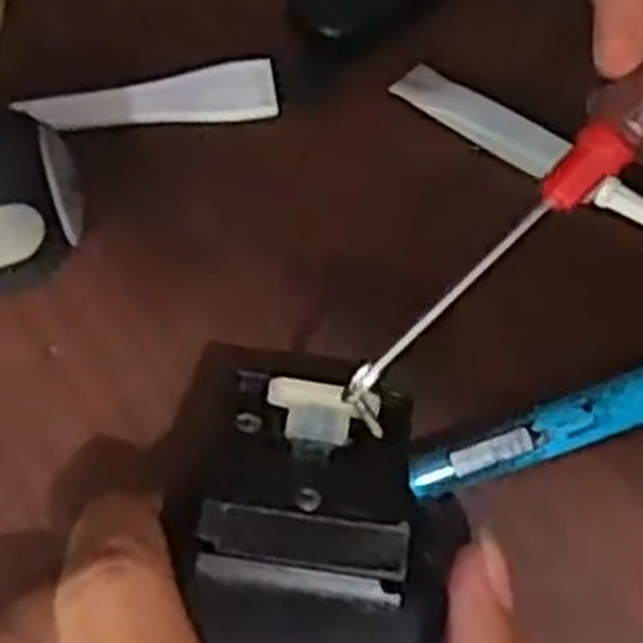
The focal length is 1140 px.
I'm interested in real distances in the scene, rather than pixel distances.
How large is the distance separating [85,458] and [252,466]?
2.26 inches

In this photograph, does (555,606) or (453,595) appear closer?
(453,595)

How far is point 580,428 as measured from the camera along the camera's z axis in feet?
0.779

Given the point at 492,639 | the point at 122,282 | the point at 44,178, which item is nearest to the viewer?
the point at 492,639

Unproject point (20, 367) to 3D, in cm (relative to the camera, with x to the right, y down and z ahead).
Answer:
(-6.6, 1.0, 25.1)

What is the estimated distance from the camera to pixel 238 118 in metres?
0.272

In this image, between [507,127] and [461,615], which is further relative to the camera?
[507,127]

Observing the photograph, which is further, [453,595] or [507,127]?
[507,127]

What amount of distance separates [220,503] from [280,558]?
0.013m

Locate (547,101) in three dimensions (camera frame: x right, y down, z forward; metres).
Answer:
(0.053, -0.052, 0.267)

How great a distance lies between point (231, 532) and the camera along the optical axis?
7.48 inches

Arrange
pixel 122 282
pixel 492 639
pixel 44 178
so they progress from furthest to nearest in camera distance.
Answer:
pixel 122 282 > pixel 44 178 > pixel 492 639

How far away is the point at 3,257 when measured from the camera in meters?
0.227

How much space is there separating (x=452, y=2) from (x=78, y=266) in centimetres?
11.2

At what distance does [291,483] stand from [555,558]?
68 mm

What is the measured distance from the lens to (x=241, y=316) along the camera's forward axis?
10.12 inches

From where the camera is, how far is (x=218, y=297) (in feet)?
0.849

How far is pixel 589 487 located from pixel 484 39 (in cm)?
10.7

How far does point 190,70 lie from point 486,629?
0.483ft

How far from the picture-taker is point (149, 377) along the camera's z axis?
252 millimetres

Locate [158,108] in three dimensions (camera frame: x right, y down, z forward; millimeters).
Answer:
(-39, -51, 271)

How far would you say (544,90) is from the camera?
0.268 meters

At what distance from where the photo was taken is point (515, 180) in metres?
0.265
